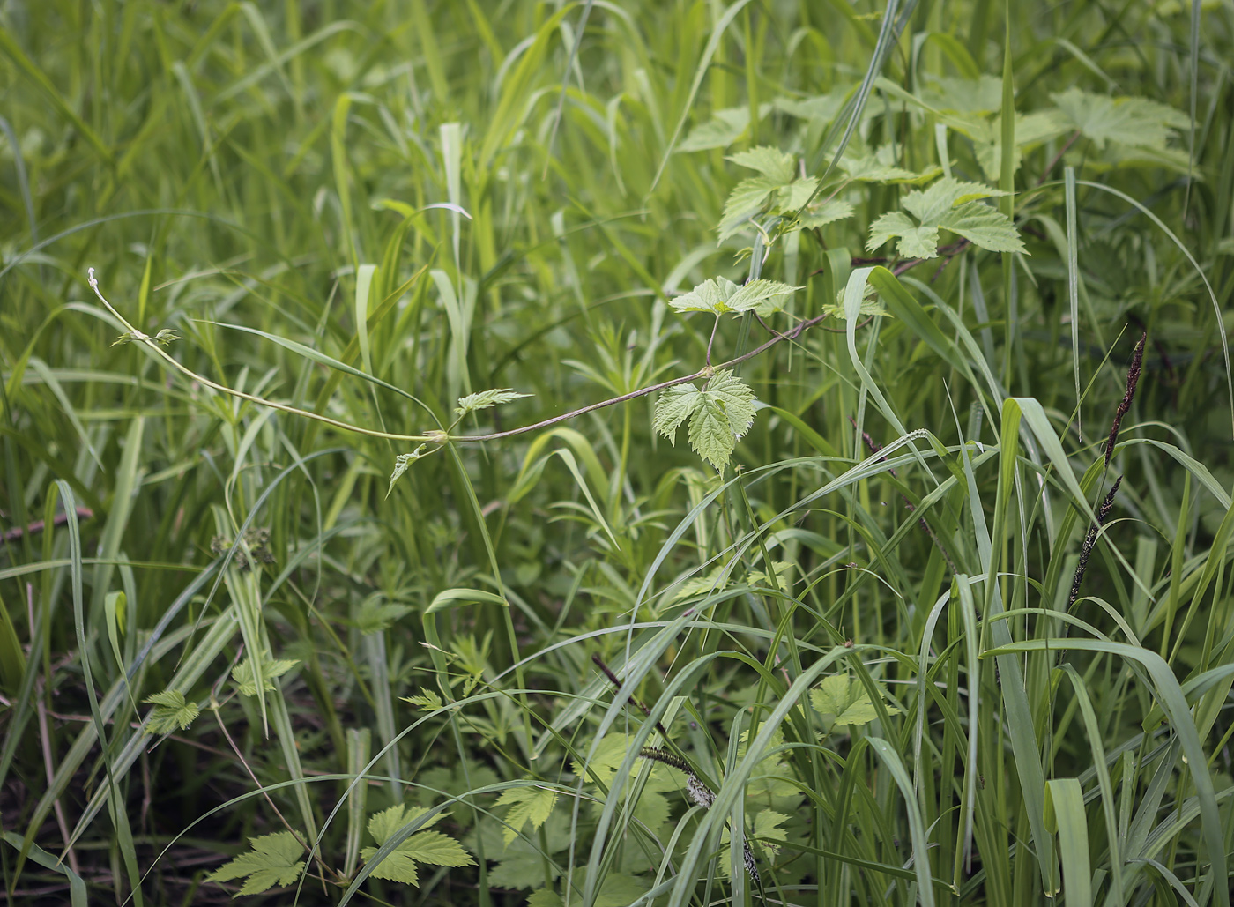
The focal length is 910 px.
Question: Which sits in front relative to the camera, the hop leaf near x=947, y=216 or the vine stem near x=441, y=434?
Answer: vine stem

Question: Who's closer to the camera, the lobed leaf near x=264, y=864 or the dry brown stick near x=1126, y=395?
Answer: dry brown stick

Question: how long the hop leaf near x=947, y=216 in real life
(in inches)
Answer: 3.8

